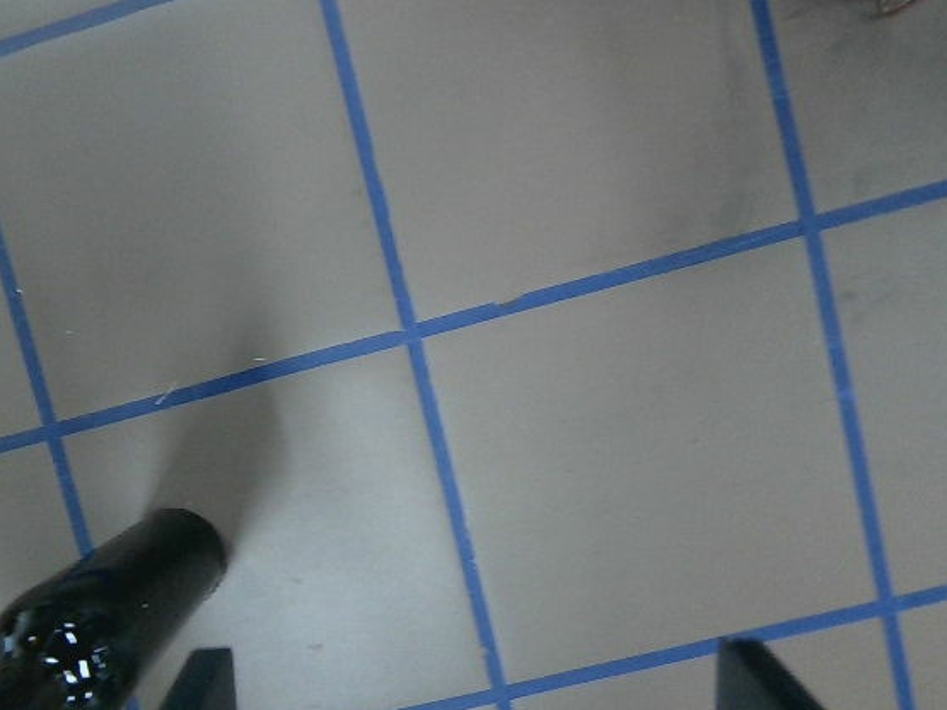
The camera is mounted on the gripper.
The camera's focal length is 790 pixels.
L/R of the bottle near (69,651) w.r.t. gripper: Left
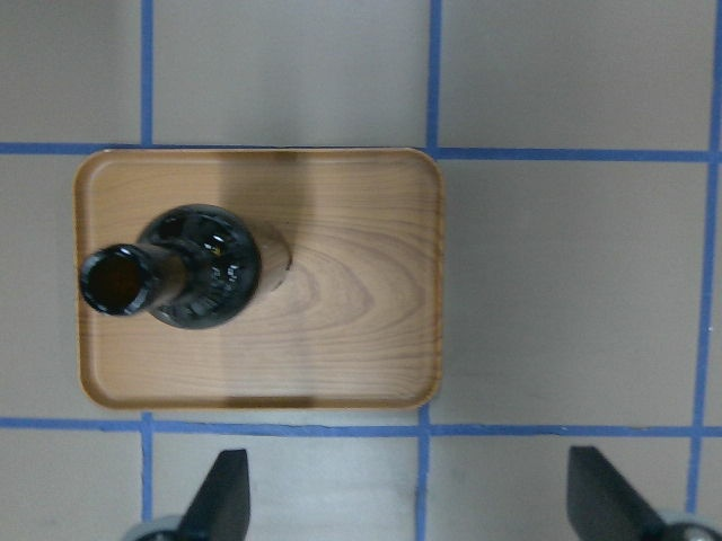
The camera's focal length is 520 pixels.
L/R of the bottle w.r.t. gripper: Left
